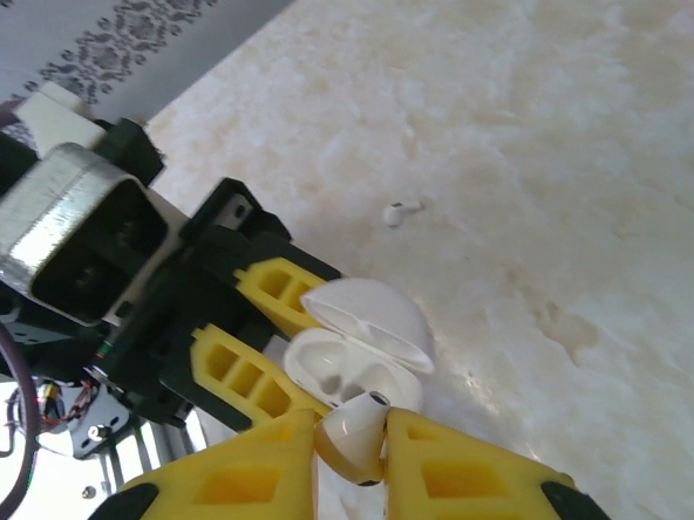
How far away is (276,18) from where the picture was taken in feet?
1.93

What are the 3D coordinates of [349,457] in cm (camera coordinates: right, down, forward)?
(0.1, 3.6, 8.4)

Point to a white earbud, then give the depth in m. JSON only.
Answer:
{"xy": [360, 430], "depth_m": 0.083}

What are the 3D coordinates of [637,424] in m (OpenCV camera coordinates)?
(0.171, 0.097, 0.269)

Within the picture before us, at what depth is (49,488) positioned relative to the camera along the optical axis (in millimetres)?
421

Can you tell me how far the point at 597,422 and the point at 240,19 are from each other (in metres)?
0.62

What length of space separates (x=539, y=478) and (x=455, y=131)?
1.236 ft

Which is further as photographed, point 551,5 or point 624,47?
point 551,5

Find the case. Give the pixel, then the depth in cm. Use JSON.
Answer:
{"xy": [352, 368], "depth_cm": 14.3}

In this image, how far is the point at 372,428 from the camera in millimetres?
84

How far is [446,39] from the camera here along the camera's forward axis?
455 mm

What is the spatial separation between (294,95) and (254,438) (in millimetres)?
482

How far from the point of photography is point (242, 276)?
170 mm

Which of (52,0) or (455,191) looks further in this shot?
(52,0)

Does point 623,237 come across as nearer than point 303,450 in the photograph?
No

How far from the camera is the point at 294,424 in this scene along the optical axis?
83mm

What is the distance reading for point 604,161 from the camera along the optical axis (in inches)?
13.45

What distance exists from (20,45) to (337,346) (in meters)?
0.59

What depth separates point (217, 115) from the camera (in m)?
0.55
